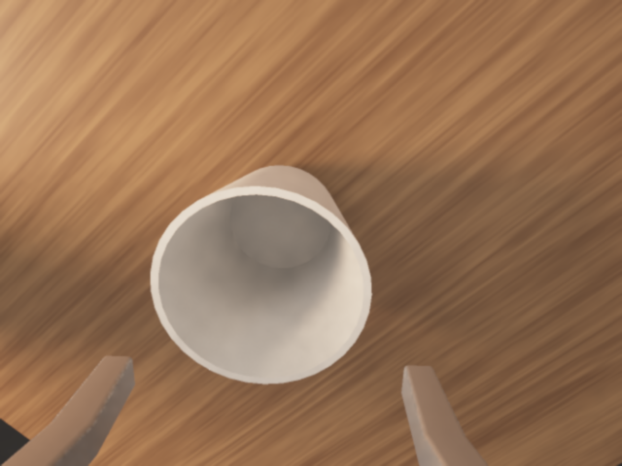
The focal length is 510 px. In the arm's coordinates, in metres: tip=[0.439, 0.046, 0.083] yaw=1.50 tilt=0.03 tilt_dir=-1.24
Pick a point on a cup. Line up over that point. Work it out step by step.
Cup: pixel (262, 279)
Spot straight below the gripper: (300, 205)
Gap right in the image ~ -0.018 m
Gap up in the image ~ -0.037 m
Image right, in the arm's axes = (cos(yaw), sin(yaw)) = (cos(1.50), sin(1.50)) = (0.071, 0.997)
Image up, in the arm's axes = (-sin(yaw), cos(yaw)) = (-0.997, 0.071)
Move = gap right * image right + gap up * image up = -0.018 * (0.071, 0.997) + (-0.037) * (-0.997, 0.071) = (0.036, -0.021) m
Target = tip + move = (0.439, 0.046) + (0.036, -0.021) = (0.475, 0.025) m
Distance to move = sqrt(0.036**2 + (-0.021)**2) = 0.042 m
Lined up already (within 0.02 m)? 0.042 >= 0.02, so no
